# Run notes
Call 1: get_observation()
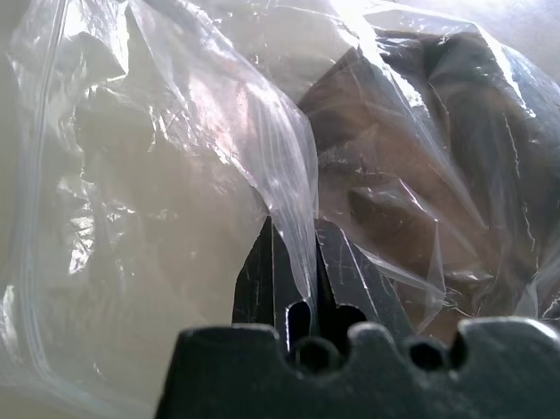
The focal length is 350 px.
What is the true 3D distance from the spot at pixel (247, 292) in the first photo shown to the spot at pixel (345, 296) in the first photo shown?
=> The 3D distance between the spot at pixel (247, 292) in the first photo shown and the spot at pixel (345, 296) in the first photo shown comes to 19mm.
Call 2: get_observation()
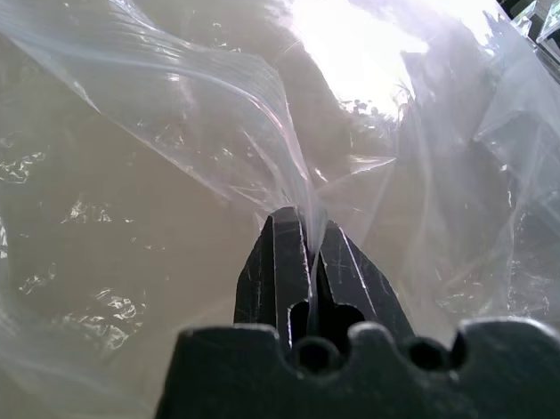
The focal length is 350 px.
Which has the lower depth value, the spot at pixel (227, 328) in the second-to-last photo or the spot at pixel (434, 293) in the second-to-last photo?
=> Of the two, the spot at pixel (227, 328) in the second-to-last photo and the spot at pixel (434, 293) in the second-to-last photo, the one nearest the camera is the spot at pixel (227, 328) in the second-to-last photo.
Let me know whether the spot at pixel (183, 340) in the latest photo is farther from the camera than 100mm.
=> No
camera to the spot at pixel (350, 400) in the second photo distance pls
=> The camera is separated from the spot at pixel (350, 400) in the second photo by 48mm.
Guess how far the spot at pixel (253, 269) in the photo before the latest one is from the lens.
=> The camera is separated from the spot at pixel (253, 269) in the photo before the latest one by 75mm.
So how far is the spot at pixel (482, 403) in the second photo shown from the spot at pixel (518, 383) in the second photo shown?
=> The spot at pixel (482, 403) in the second photo shown and the spot at pixel (518, 383) in the second photo shown sit about 6mm from each other.
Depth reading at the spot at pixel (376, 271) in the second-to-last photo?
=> Relative to the camera, the spot at pixel (376, 271) in the second-to-last photo sits at a depth of 75mm.
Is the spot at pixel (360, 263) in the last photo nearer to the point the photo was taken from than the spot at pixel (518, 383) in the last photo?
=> No
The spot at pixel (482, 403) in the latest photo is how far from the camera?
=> The spot at pixel (482, 403) in the latest photo sits 46mm from the camera.
